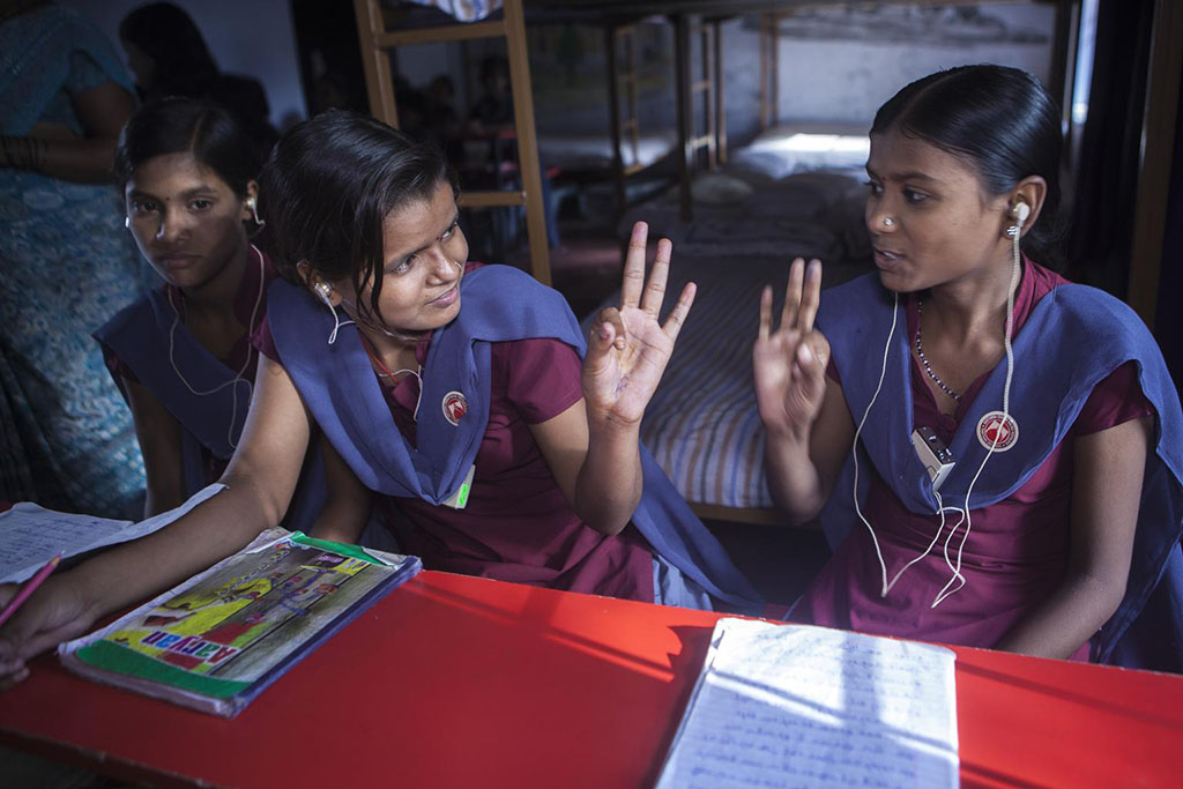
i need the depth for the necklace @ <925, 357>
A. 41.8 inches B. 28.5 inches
A

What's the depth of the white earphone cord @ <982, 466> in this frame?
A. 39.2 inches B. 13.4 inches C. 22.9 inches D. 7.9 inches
A

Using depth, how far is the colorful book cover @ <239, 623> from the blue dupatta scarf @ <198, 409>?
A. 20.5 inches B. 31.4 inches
A

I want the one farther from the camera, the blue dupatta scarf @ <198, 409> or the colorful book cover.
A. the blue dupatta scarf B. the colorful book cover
A

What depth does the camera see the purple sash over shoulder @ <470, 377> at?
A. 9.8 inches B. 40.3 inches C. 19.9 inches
B

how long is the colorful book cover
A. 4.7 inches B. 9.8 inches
B

